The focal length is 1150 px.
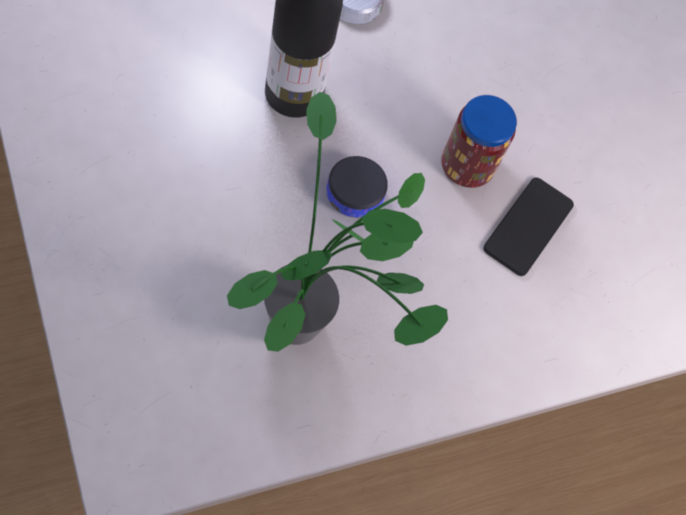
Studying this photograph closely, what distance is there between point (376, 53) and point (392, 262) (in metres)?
0.346

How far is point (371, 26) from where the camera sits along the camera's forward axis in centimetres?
177.2

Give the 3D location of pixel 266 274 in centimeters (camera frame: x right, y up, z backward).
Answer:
(-8.5, -1.9, -128.8)

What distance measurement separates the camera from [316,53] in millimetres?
1540

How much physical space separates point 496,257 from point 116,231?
1.754ft

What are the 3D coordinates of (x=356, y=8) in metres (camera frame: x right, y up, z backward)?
(0.021, 0.377, -1.739)

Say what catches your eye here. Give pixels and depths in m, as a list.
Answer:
- can (356,186): 1.620 m

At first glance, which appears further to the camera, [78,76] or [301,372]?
[78,76]

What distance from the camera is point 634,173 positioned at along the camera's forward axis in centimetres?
172.7

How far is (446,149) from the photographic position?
5.413 ft

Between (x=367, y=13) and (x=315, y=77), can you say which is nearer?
(x=315, y=77)

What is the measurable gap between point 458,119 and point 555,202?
0.210 meters

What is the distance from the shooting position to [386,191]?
1.626 meters

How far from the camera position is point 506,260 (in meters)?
1.634

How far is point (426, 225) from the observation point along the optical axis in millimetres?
1649

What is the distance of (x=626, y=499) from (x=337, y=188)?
947 mm

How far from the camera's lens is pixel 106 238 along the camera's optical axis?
157.9 cm

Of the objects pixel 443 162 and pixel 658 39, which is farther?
pixel 658 39
